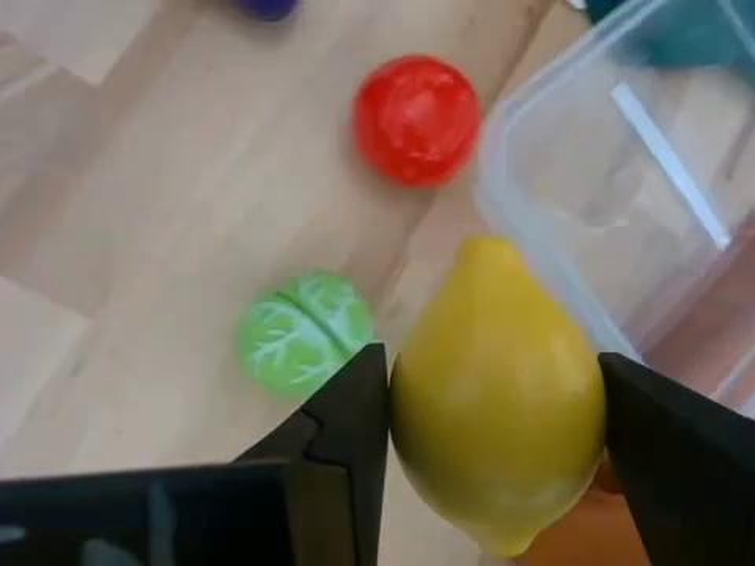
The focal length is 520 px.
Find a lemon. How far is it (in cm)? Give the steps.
Pixel: (497, 392)
Endpoints: (418, 318), (580, 498)
Span in the image = sqrt((580 - 418)^2 + (498 - 318)^2) = 242 px
Physical span: about 4.3 cm
Distance = focal length * physical span / span in the image = 520 * 4.3 / 242 = 9.2 cm
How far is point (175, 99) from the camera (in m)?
0.210
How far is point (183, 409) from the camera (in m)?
0.210
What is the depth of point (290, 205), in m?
0.224
